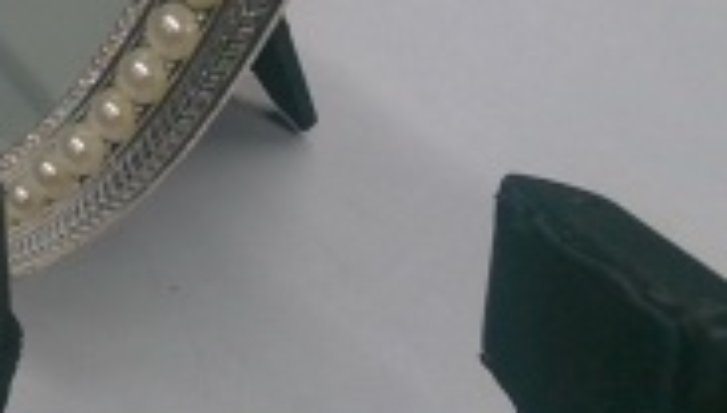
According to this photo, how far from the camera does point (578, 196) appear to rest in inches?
3.98

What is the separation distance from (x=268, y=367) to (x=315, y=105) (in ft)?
0.269

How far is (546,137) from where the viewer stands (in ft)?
0.857

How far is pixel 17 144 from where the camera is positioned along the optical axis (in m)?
0.125

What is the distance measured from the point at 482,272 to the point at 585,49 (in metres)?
0.108

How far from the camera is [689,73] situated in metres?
0.309

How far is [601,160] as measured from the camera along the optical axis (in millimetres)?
264

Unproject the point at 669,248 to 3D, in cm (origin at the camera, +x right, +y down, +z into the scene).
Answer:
(2.8, 0.4, 8.9)

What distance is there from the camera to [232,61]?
107 millimetres

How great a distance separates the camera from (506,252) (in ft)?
0.328

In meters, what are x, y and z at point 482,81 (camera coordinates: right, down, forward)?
(0.033, -0.037, 0.268)

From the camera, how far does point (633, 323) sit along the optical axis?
0.081m

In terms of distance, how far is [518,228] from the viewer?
0.321 feet

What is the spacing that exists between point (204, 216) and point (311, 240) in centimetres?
2.6

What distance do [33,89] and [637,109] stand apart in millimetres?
208

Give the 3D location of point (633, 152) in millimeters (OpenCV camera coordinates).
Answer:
(75, -16, 271)

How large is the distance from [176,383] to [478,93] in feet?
0.441
